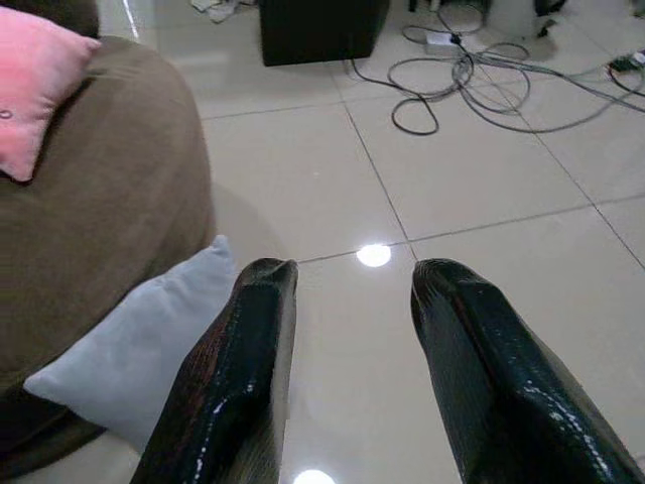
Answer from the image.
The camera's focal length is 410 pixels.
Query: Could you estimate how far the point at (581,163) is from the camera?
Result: 1151 millimeters
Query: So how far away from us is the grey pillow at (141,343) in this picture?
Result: 475 millimeters
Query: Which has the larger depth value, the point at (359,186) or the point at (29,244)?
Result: The point at (359,186)
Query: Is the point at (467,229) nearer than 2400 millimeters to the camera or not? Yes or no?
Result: Yes
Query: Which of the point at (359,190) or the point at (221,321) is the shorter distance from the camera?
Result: The point at (221,321)
